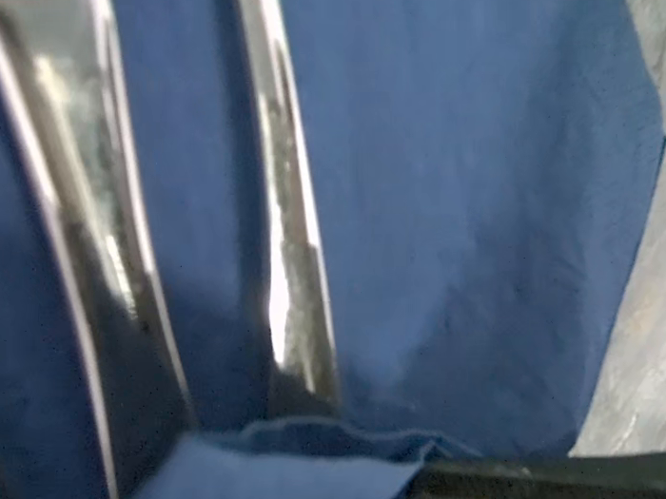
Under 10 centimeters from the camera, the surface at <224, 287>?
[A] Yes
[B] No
A
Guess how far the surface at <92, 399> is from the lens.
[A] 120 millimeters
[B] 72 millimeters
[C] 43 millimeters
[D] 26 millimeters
B
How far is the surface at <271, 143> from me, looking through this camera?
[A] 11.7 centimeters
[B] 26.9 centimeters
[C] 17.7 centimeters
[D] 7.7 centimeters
D
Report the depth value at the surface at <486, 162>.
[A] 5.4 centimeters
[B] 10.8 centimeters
B
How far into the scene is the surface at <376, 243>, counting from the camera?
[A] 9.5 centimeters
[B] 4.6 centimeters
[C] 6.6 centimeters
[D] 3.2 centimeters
A
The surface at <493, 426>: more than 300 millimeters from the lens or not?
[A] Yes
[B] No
B
